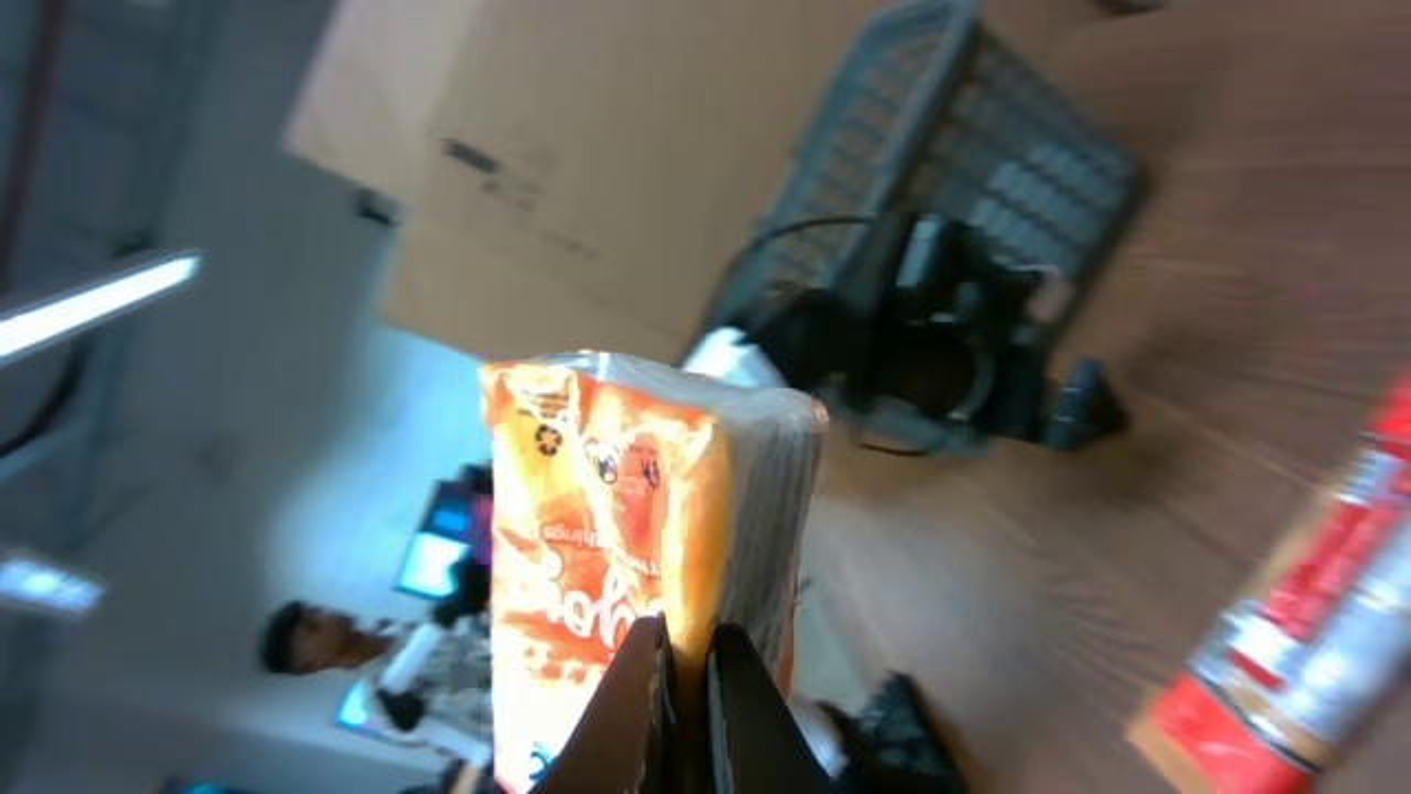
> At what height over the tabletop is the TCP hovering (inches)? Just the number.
18.4
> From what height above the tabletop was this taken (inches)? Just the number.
20.0
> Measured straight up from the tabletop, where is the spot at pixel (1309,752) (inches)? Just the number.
0.7
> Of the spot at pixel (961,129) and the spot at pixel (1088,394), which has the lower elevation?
spot at pixel (1088,394)
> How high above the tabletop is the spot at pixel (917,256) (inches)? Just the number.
11.2
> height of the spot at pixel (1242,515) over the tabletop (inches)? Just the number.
0.0
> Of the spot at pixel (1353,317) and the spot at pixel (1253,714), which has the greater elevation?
spot at pixel (1253,714)
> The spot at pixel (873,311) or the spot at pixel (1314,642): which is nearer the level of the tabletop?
spot at pixel (1314,642)
